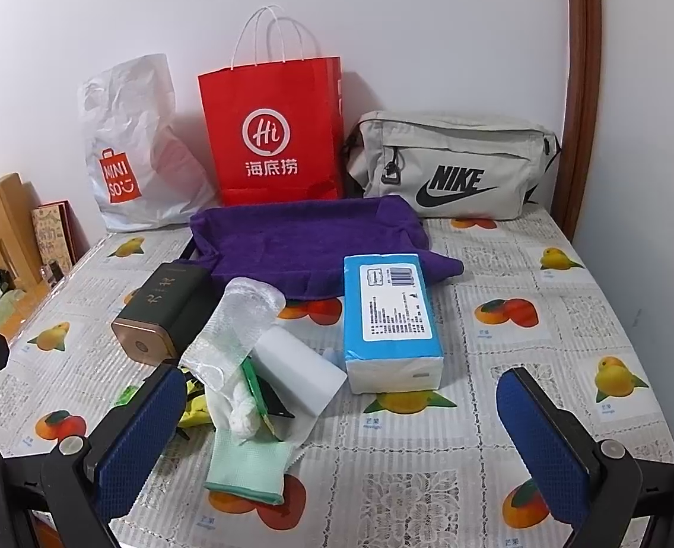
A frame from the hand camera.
Prompt: Need depth of the point at (193, 327) from the camera. Report lengths in mm.
Response: Roughly 408 millimeters

Prompt: Give an estimate of the distance between the point at (475, 381) and the point at (263, 186). Report lengths in mm.
Response: Roughly 488 millimeters

Prompt: Which of the point at (562, 485) or the point at (475, 381) is the shorter distance from the camera?
Response: The point at (562, 485)

Prompt: Compared with the point at (263, 186), is the point at (243, 320) closer to the camera? (Y/N)
Response: Y

Prompt: Estimate the distance between the camera and the point at (347, 474). Report lengths in mm.
Response: Roughly 277 millimeters

Prompt: How far away from the viewer does the point at (225, 348) sit (mm)?
Response: Roughly 314 millimeters

Prompt: Between the point at (562, 485) and the point at (347, 474), what's the distance (mm)?
Response: Roughly 250 millimeters

